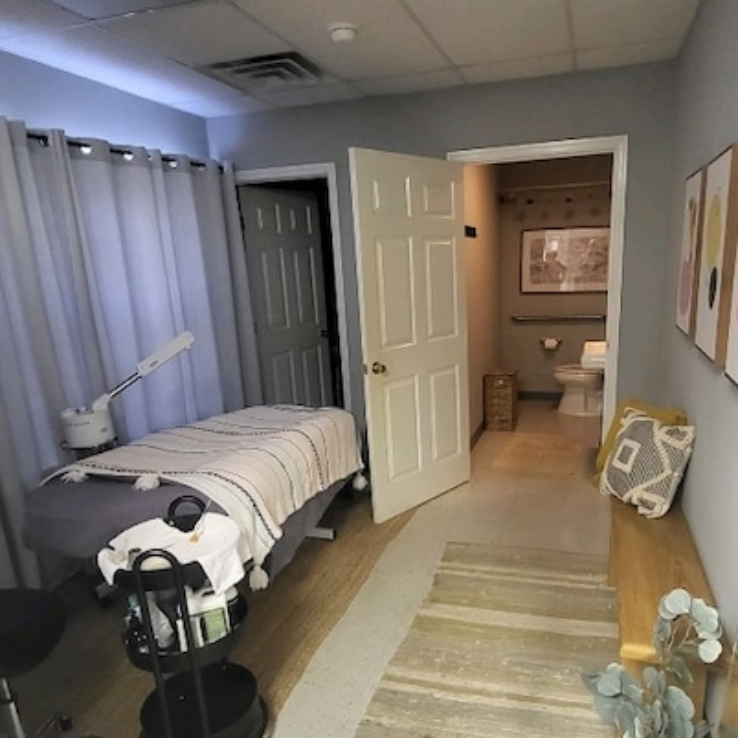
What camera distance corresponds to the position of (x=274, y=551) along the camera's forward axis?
235 centimetres

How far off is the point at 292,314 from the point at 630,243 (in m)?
2.42

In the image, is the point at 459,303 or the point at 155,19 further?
the point at 459,303

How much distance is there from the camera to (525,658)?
6.30ft

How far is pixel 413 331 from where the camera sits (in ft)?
10.6

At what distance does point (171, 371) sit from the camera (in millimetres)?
3228

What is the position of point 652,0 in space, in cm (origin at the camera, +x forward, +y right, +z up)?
(229, 116, 147)

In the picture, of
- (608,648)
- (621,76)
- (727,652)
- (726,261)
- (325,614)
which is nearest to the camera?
(727,652)

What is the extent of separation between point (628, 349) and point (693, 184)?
1.26 m

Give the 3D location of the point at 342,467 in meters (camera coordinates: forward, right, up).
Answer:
(2.86, -0.13, -0.53)

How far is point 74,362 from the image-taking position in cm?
277

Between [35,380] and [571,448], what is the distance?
138 inches

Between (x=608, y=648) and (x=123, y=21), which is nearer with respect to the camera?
(x=608, y=648)

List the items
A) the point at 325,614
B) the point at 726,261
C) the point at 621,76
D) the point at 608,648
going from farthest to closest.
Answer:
1. the point at 621,76
2. the point at 325,614
3. the point at 608,648
4. the point at 726,261

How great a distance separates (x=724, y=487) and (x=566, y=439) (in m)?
3.00

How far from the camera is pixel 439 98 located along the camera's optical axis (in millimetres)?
3479

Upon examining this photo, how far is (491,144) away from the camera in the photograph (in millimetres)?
3405

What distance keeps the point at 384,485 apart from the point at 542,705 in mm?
1583

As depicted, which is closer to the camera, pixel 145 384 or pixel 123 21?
pixel 123 21

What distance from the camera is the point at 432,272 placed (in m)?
3.31

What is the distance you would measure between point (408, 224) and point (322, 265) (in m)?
1.70

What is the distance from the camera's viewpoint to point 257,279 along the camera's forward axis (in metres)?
4.00

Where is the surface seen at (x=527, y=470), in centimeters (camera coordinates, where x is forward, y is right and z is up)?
(376, 115, -74)
